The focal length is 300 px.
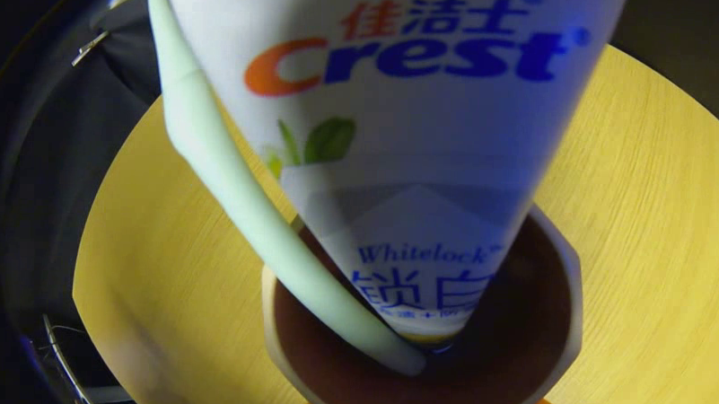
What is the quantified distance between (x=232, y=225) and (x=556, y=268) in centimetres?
22.8

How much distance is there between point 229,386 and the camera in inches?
7.44

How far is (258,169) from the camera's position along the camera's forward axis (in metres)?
0.221

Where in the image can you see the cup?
(565, 301)

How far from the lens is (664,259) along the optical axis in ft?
0.383

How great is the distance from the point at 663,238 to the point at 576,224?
8.5cm

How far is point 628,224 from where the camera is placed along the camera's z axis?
0.446 ft

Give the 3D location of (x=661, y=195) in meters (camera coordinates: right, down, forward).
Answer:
(0.228, -0.015, 0.130)

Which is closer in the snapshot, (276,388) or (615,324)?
(615,324)

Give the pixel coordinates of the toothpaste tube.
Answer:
[404,130]

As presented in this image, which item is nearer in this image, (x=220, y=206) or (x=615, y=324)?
(x=615, y=324)

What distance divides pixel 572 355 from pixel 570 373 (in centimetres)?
14.0

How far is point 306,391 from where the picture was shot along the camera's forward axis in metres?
0.061

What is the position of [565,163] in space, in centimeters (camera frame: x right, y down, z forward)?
(14.2, -3.5, 16.4)

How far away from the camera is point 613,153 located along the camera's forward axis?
0.503ft

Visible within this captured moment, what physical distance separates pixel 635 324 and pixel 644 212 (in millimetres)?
97

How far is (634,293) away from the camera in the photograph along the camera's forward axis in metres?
0.120

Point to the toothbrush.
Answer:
(242, 202)

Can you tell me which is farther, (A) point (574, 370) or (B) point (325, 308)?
(A) point (574, 370)

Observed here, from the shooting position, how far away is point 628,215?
0.138 metres
